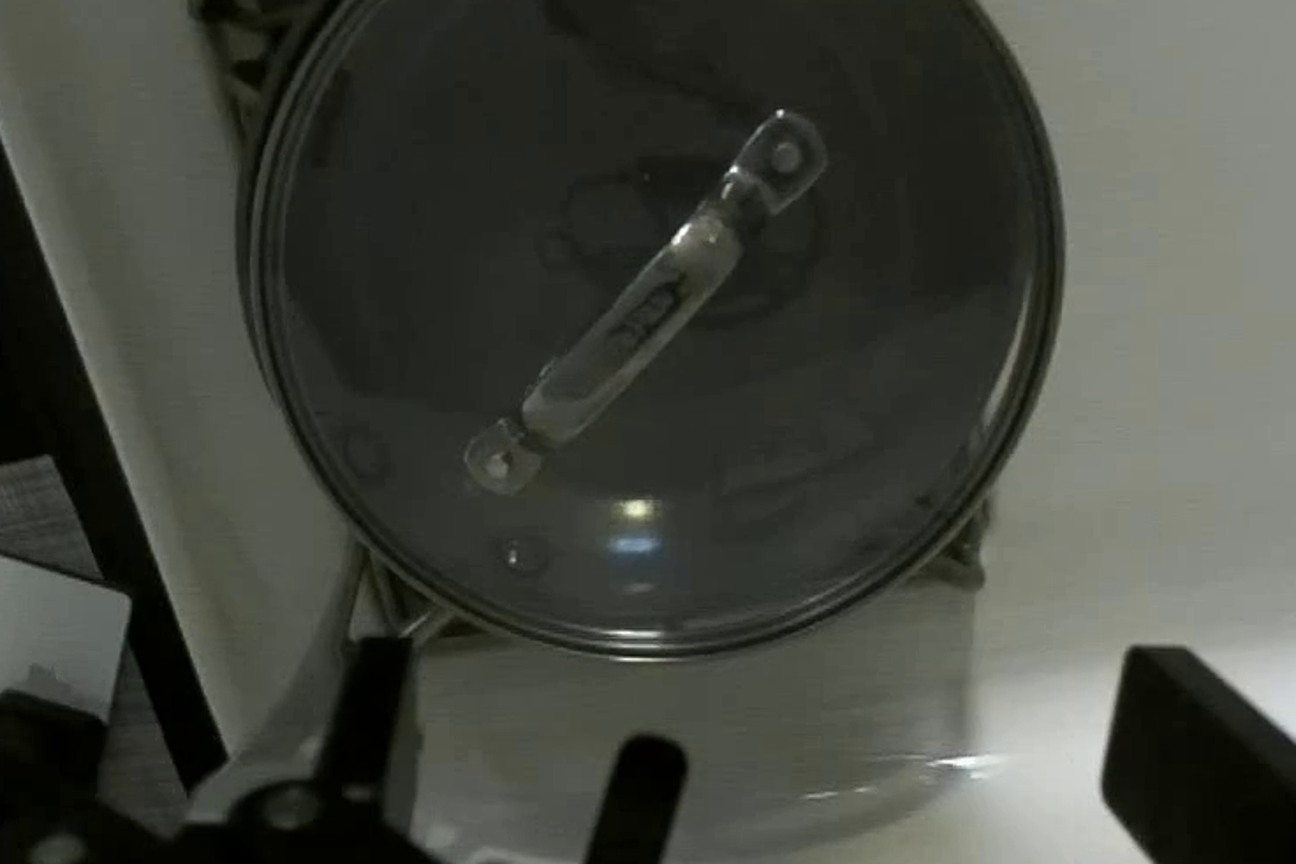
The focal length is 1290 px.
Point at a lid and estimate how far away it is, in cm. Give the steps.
Location: (655, 159)
Endpoints: (247, 287), (1057, 287)
Size in pixels = 1057 - 247 = 810 px
Real size: about 21.4 cm
Depth = focal length * real size / size in pixels = 1290 * 21.4 / 810 = 34.1 cm
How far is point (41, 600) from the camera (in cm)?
67.6
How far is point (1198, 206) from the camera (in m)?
0.40
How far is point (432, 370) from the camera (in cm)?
37.4
